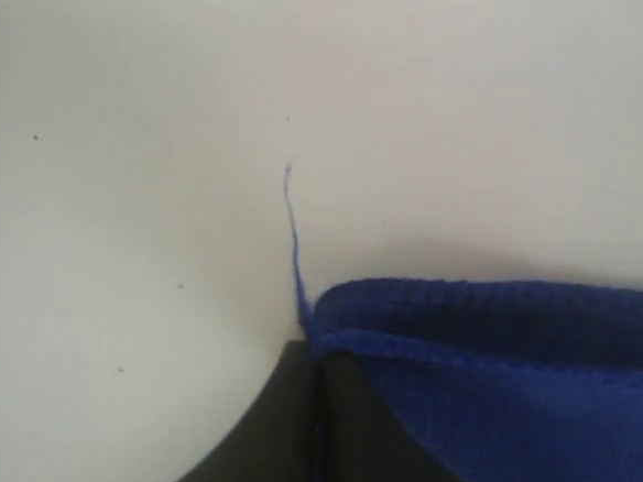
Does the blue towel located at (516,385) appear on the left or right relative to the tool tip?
Going by the photo, right.
